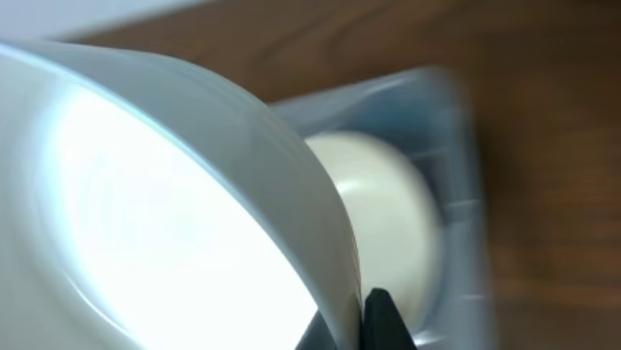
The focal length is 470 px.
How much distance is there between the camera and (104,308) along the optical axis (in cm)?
14.8

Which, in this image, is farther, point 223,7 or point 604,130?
point 223,7

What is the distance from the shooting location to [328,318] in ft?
0.25

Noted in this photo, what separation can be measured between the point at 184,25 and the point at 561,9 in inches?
17.94

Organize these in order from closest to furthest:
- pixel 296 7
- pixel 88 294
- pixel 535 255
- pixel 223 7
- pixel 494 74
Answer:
pixel 88 294, pixel 535 255, pixel 494 74, pixel 296 7, pixel 223 7

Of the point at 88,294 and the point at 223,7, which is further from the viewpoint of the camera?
the point at 223,7

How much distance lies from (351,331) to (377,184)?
29.1 cm

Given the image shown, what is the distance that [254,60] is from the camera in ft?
1.79

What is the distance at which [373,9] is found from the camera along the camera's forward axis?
0.47 m

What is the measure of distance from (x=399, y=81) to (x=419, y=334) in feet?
0.74

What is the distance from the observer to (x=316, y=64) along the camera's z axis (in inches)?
19.55

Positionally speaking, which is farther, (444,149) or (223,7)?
(223,7)

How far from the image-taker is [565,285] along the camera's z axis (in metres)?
0.34

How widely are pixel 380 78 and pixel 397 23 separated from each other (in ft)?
0.19

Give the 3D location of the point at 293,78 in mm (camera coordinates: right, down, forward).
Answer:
(-17, -104, 509)

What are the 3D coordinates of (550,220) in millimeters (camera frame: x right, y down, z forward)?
(187, 35, 349)

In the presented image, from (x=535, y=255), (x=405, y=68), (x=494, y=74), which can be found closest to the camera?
(x=535, y=255)

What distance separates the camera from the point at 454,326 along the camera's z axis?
0.37m

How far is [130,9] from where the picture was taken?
0.64m

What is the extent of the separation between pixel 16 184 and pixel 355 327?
11.1 cm

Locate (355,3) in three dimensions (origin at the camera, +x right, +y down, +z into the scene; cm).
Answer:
(4.8, -18.0, 48.3)

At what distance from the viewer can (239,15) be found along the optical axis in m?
0.57

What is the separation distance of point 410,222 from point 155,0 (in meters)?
0.46
